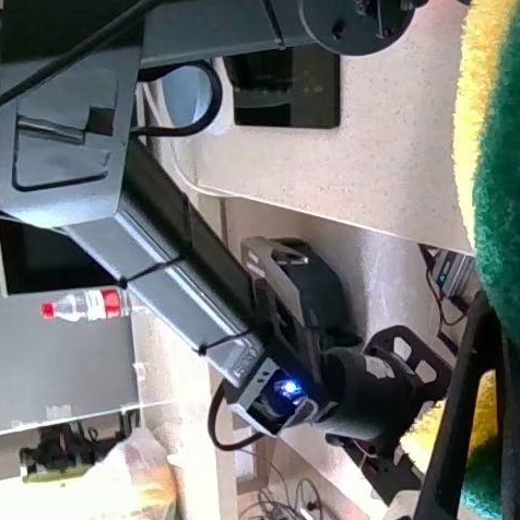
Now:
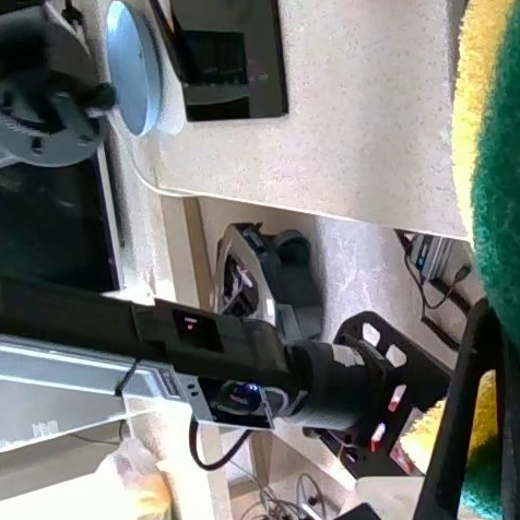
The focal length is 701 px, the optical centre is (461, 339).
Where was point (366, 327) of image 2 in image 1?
[397, 340]
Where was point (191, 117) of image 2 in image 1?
[239, 120]
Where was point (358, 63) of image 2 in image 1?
[416, 85]
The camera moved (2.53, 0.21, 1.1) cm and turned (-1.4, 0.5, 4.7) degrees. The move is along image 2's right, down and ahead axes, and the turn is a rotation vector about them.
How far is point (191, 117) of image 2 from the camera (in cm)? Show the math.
Same point in image 1: (239, 120)
Lens distortion: small
Corrected for the turn = (239, 120) rotated by (1.4, -0.5, -4.7) degrees = (212, 120)
Shift in x = 212 - 191 = 21 px
Pixels from centre = 212 - 461 = -249 px
Depth = (focal length × move right - pixels from centre × move ahead) / shift = (701 × 2.53 - (-249) × 1.1) / 21 = (1773.53 - (-273.9)) / 21 = 2047.43 / 21 = 97.5 cm
